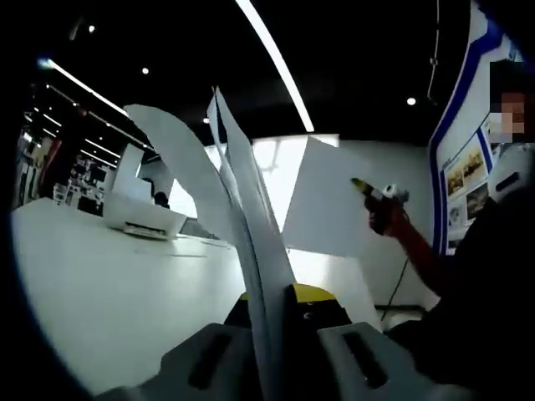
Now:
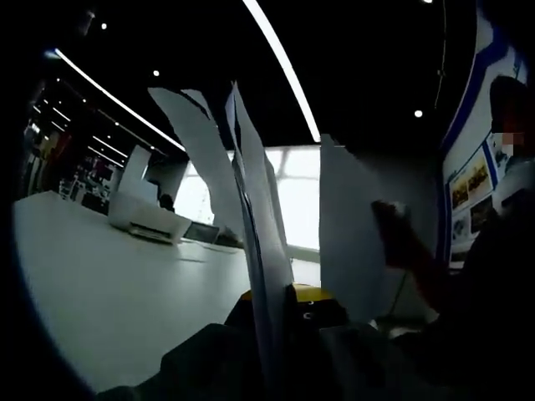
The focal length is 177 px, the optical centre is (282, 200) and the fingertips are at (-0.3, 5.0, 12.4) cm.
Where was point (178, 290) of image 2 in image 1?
[176, 286]
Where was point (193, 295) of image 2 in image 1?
[192, 290]
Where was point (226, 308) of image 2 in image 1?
[226, 303]
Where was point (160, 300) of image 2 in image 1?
[158, 297]
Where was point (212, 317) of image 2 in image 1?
[212, 312]
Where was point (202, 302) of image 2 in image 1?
[201, 297]
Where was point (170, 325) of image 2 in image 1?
[170, 322]
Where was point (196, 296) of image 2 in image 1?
[194, 291]
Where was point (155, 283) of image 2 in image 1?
[153, 281]
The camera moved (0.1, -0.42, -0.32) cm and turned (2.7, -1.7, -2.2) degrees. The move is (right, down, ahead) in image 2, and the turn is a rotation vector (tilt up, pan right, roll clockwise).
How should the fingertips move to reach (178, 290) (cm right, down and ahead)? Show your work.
In image 1: (176, 286)
Lens distortion: too large to triangulate
Depth ≈ 24.2 cm
Right of the camera ≈ -18.5 cm
Down from the camera ≈ 15.9 cm
Offset = (right, down, depth) − fingertips = (-18.5, 15.9, 24.2) − (-0.3, 5.0, 12.4) = (-18.2, 10.9, 11.8) cm
Is that point where the fingertips would close? no
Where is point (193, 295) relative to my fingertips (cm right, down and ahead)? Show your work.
In image 1: (192, 290)
Lens distortion: too large to triangulate
Depth ≈ 24.9 cm
Right of the camera ≈ -15.7 cm
Down from the camera ≈ 16.7 cm
Offset = (right, down, depth) − fingertips = (-15.7, 16.7, 24.9) − (-0.3, 5.0, 12.4) = (-15.4, 11.7, 12.5) cm
Is that point where the fingertips would close? no
